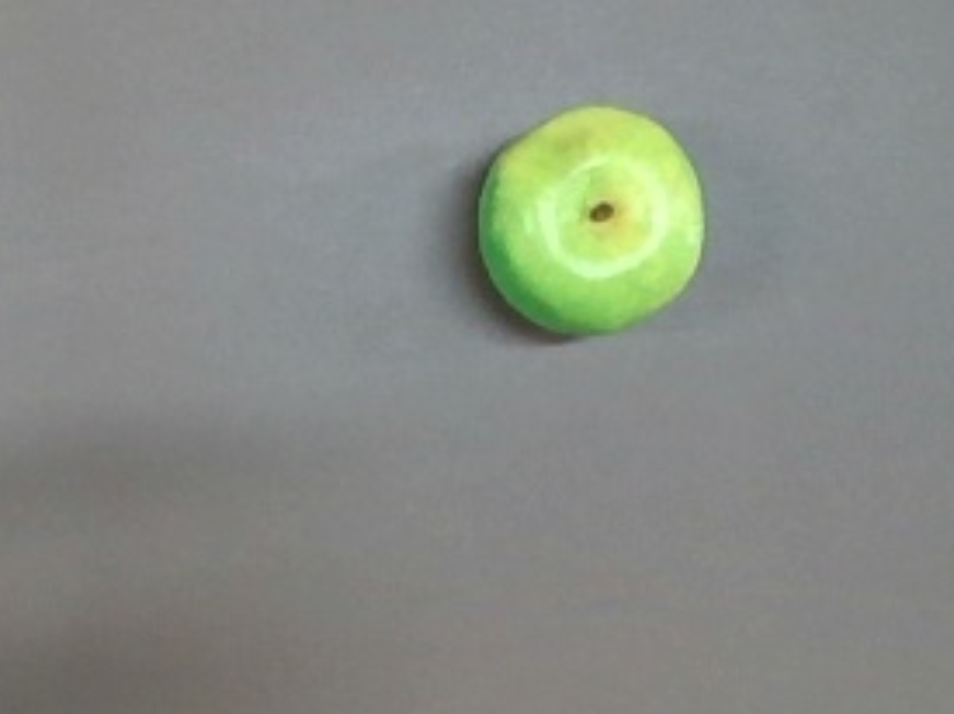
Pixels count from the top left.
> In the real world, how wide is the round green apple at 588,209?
The round green apple at 588,209 is roughly 77 mm across.
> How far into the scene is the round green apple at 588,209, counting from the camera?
Looking through the camera, the round green apple at 588,209 is about 467 mm away.
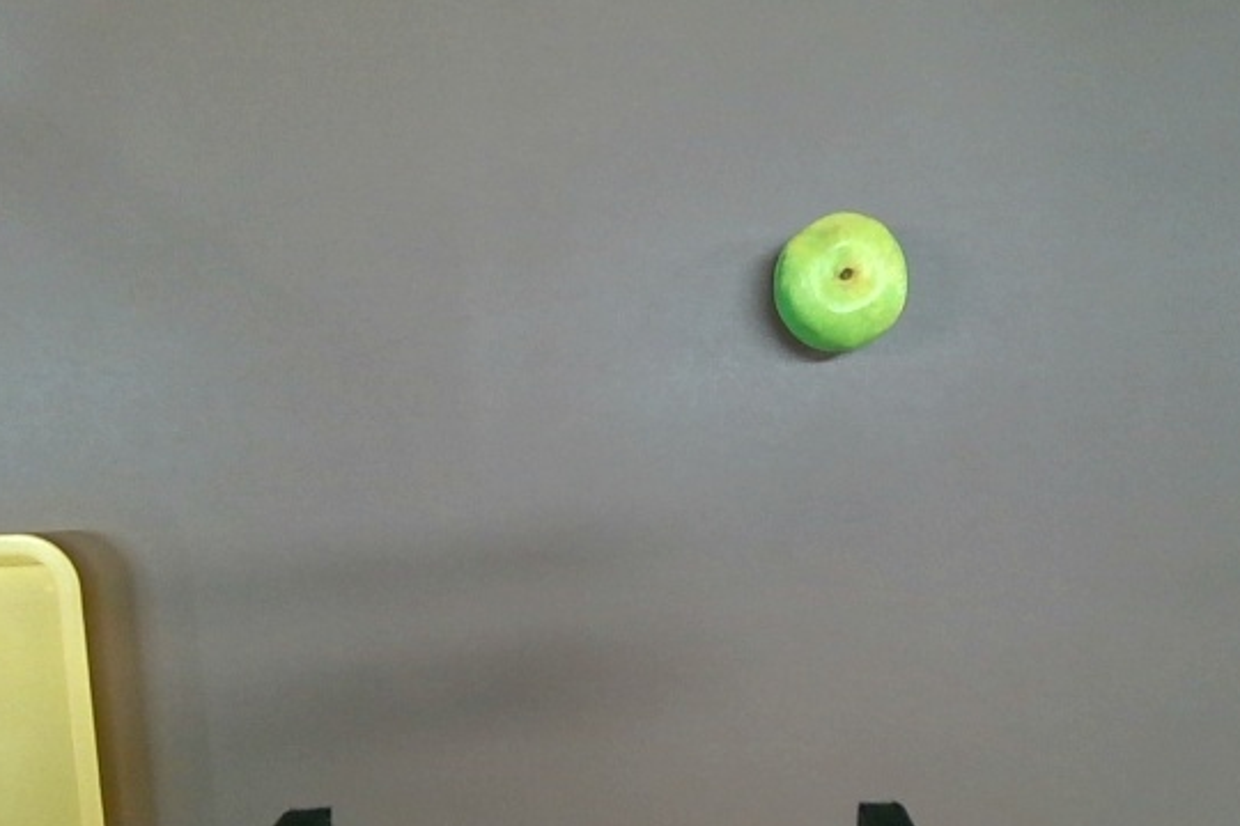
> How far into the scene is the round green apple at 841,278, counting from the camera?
Looking through the camera, the round green apple at 841,278 is about 520 mm away.
